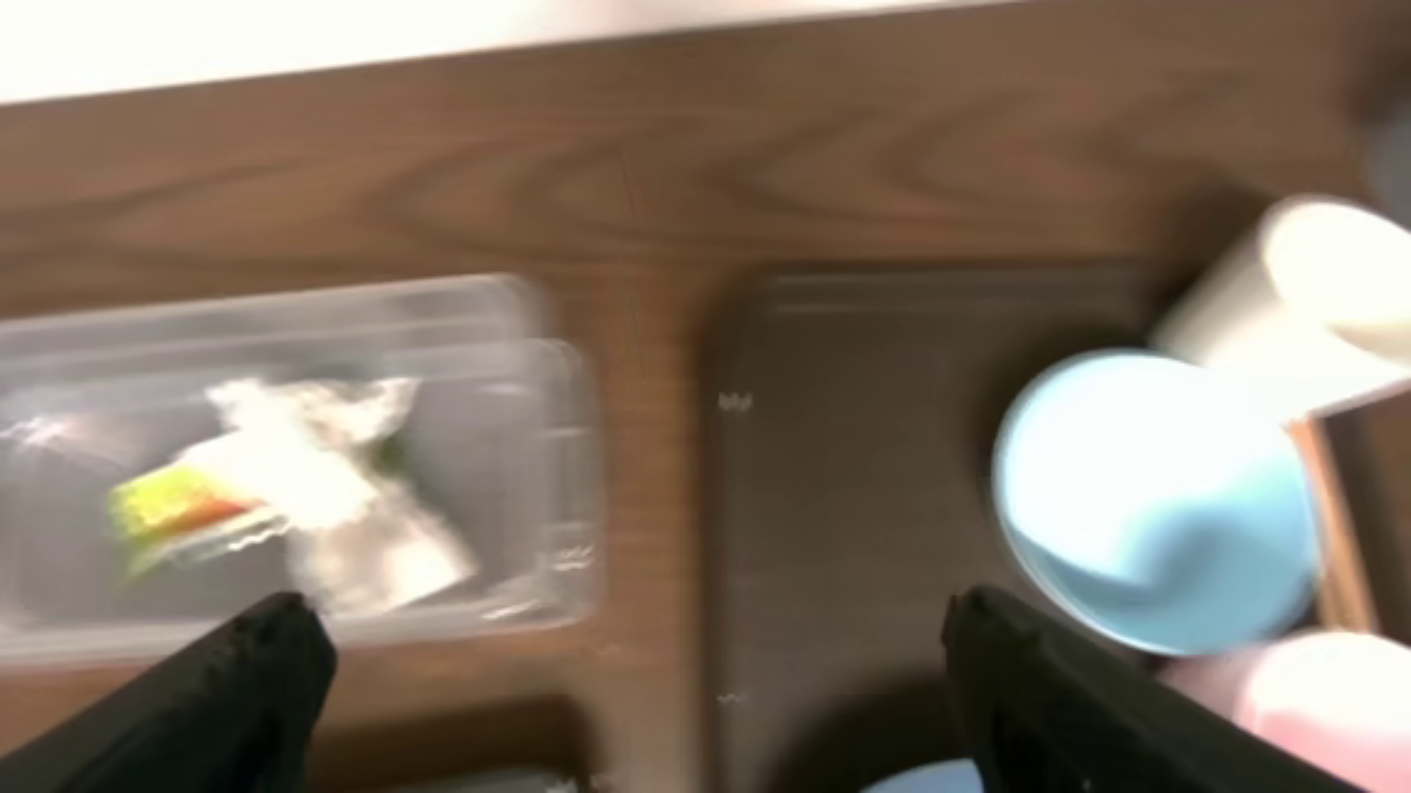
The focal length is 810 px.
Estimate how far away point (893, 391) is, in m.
0.399
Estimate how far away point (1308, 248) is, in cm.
32.5
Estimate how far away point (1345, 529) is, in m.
0.354
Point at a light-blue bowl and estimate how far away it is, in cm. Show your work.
Pixel: (1150, 473)
Edge pixels: (1156, 354), (1156, 650)
Size in the image = 650 − 354 = 296 px
True size ≈ 12.3 cm
Distance = focal length × true size ÷ size in the image = 810 × 12.3 ÷ 296 = 33.7 cm
